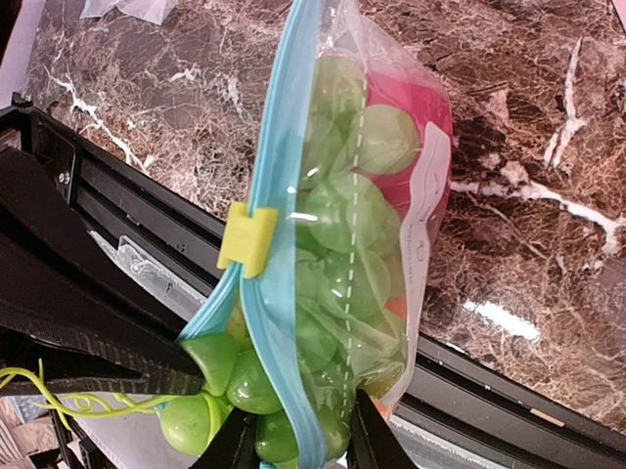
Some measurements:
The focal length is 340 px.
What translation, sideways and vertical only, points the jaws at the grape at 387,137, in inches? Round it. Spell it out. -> Right: one inch, then up: three inches
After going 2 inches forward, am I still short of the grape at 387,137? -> No
